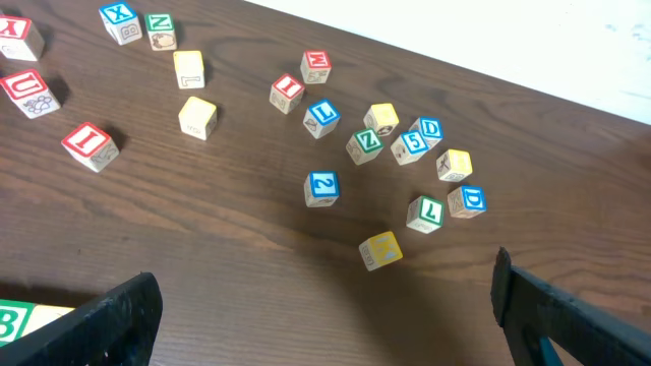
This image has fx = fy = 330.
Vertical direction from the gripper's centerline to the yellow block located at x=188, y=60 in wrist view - Up.
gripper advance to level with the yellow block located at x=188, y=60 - 12.9 inches.
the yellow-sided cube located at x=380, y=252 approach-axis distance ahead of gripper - 8.2 inches.
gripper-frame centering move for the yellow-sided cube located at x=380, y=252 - Right by 2.3 inches, then down by 5.4 inches.
